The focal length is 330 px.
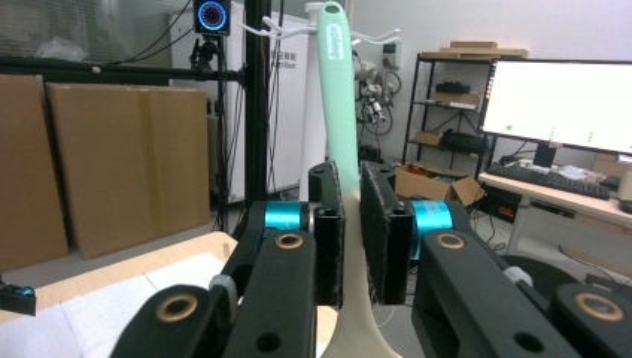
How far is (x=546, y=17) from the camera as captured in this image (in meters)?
2.296

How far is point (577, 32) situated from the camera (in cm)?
219.9

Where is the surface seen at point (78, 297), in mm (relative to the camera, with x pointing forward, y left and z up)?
(535, 395, -198)

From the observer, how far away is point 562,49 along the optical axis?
2268mm

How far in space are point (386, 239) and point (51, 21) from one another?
8.719 ft

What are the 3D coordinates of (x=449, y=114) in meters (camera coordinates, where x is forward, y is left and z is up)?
(2.905, -1.202, 0.579)

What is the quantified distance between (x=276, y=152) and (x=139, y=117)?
0.974 m

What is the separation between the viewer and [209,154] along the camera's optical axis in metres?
2.214

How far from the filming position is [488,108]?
149.3 centimetres

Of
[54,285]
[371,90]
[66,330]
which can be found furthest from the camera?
[371,90]

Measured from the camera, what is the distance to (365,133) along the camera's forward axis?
3442 millimetres

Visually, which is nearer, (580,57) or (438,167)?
(580,57)

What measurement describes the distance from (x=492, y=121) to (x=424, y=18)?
1812mm

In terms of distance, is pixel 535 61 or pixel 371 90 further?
pixel 371 90

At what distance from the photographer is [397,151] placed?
3.290 metres

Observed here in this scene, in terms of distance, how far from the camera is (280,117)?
2.378 metres

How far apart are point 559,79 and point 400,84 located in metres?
1.901

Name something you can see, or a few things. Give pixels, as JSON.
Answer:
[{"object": "hooks", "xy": [279, 35]}, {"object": "handle", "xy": [334, 90]}]
